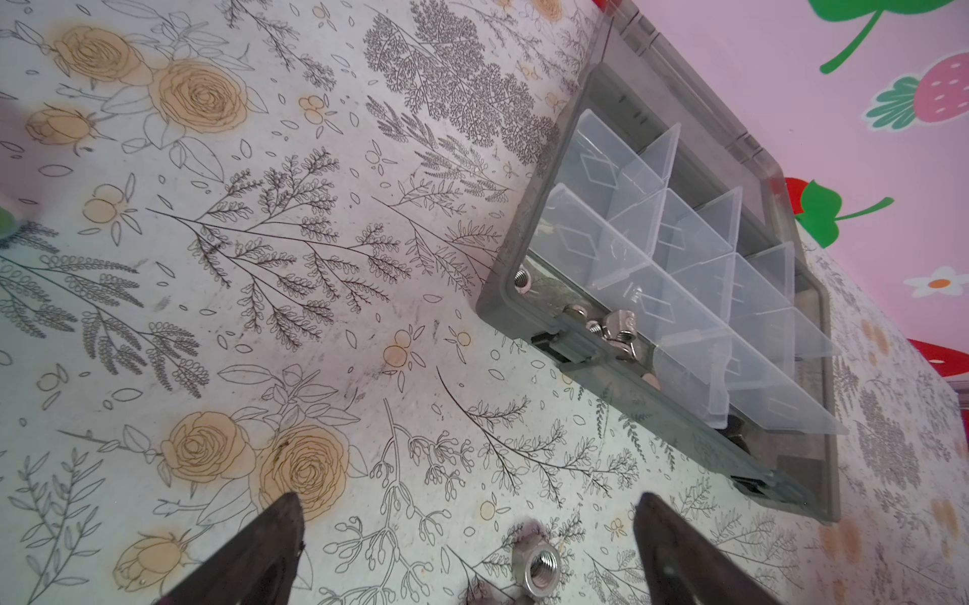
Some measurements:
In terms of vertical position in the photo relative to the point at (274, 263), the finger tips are further down.
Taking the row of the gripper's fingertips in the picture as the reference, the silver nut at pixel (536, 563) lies below it.
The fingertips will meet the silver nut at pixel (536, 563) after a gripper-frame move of 38 mm right, 108 mm down and 48 mm forward.
